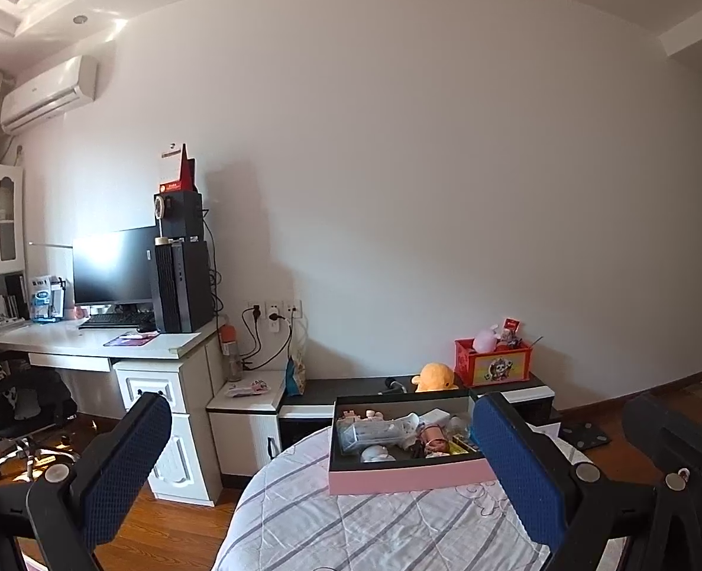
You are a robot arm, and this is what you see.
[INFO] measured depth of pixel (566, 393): 178.8 cm.
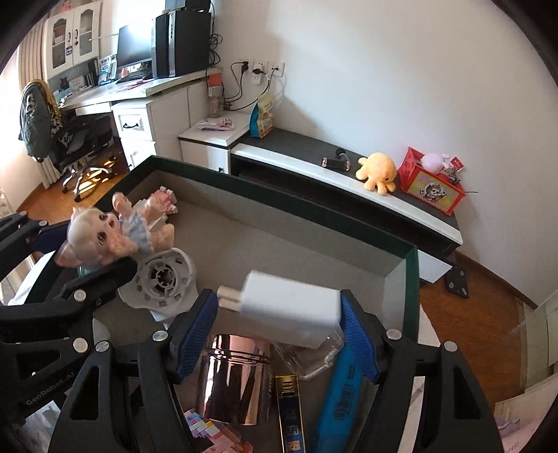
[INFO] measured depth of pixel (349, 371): 13.0 cm.
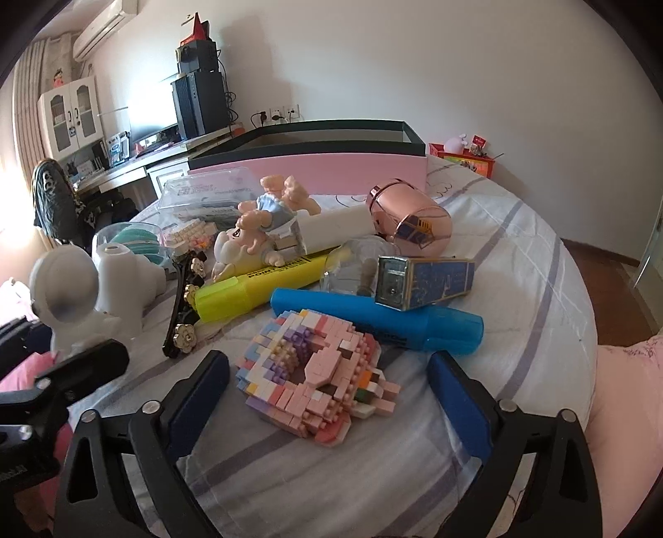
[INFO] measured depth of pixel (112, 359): 8.2 cm.
